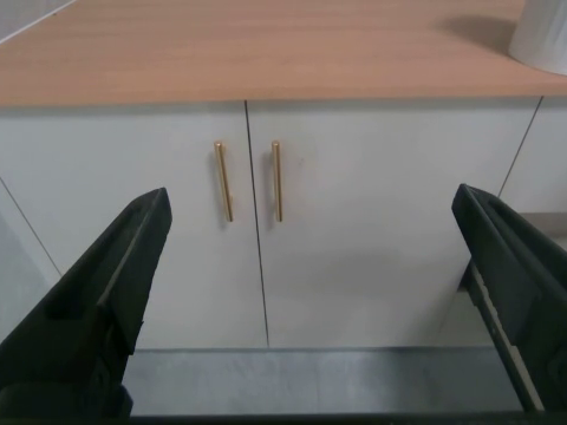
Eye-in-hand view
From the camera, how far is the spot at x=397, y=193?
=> 55.7 cm.
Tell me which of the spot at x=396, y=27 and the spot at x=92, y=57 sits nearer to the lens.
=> The spot at x=92, y=57.
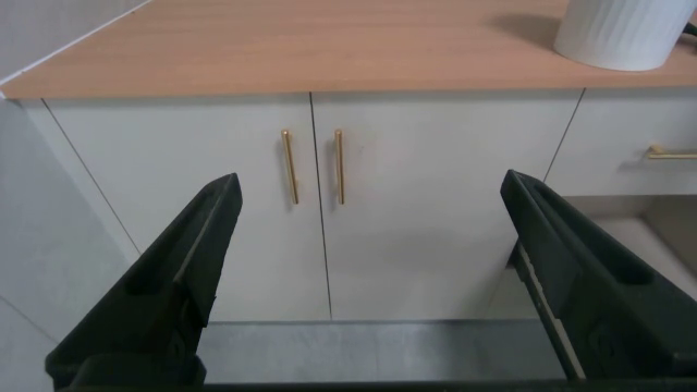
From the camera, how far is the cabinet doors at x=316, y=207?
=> 59.4 cm.
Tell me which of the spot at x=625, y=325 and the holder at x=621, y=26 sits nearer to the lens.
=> The spot at x=625, y=325.
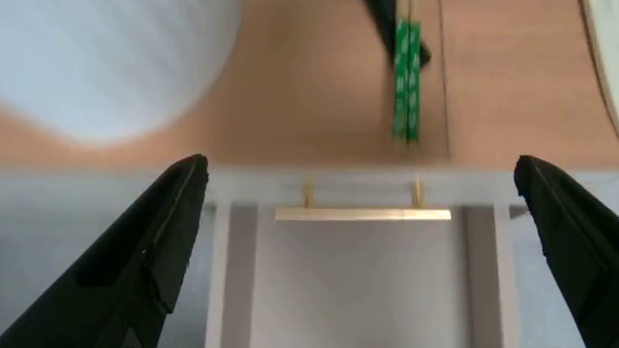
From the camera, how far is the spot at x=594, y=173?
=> 20.9 cm.
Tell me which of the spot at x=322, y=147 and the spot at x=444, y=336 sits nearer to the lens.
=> The spot at x=322, y=147.
